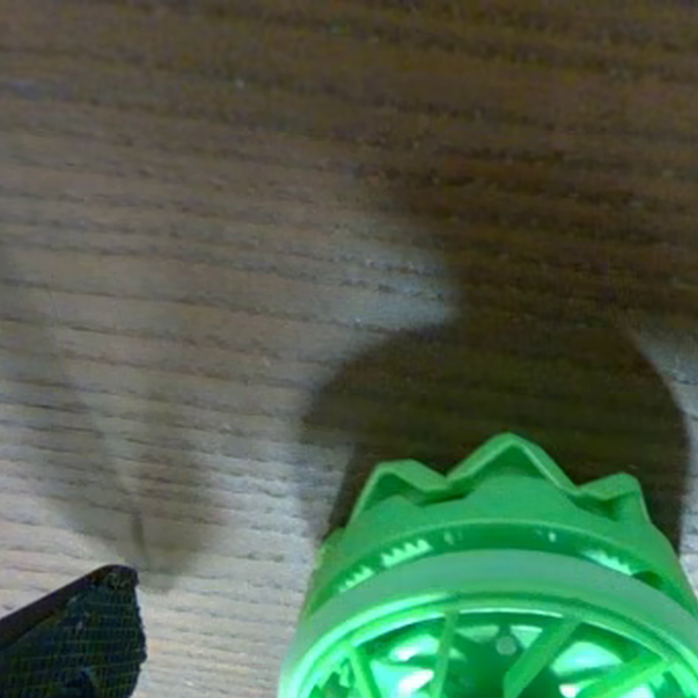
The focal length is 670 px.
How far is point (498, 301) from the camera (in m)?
0.073
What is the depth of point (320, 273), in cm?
7.2
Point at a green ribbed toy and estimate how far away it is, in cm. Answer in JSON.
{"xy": [500, 623], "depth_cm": 6.6}
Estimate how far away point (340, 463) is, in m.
0.086
